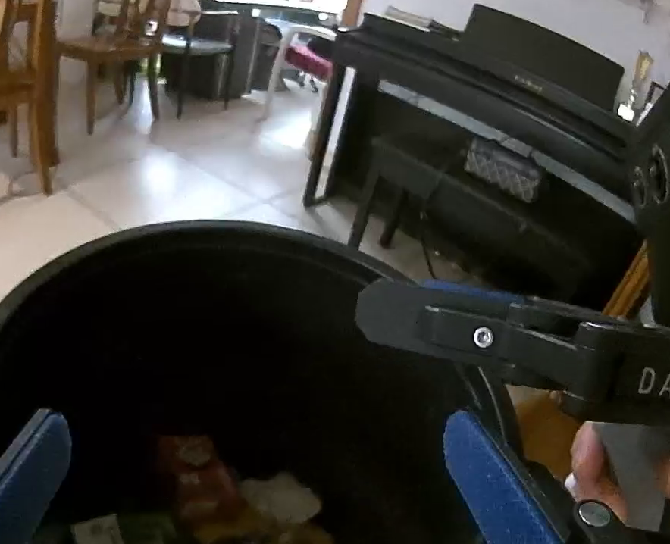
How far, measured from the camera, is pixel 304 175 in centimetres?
221.6

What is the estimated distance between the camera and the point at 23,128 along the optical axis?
1.849 metres

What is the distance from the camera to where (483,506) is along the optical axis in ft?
0.299

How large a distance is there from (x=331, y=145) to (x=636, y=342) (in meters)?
1.927

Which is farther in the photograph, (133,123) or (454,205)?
(133,123)

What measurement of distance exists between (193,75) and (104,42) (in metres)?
0.635

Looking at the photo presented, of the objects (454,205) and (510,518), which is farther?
(454,205)

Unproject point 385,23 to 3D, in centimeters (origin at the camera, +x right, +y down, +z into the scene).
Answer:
(21.3, -88.9, 153.0)

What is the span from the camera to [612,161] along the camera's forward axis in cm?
121.7

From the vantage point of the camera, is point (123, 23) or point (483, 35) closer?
point (483, 35)

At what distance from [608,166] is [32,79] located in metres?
1.971

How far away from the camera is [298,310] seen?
29.4 centimetres

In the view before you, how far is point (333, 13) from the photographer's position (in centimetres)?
340.5

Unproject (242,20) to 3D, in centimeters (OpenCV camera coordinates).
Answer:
(-52.6, -162.0, 266.5)

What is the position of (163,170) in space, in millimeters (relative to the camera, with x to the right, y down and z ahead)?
(-735, -452, 1921)

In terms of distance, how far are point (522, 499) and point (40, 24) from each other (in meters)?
1.747

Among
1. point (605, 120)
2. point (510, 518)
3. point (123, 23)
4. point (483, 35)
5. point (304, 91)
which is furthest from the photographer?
point (304, 91)

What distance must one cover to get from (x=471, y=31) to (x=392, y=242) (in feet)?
2.907

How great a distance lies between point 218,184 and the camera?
194.1 centimetres

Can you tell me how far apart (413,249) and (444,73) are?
684mm

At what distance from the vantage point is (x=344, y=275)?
28.2 cm

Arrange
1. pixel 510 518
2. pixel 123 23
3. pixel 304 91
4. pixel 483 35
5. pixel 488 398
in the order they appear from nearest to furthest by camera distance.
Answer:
pixel 510 518 → pixel 488 398 → pixel 483 35 → pixel 123 23 → pixel 304 91

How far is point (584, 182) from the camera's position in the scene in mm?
1366
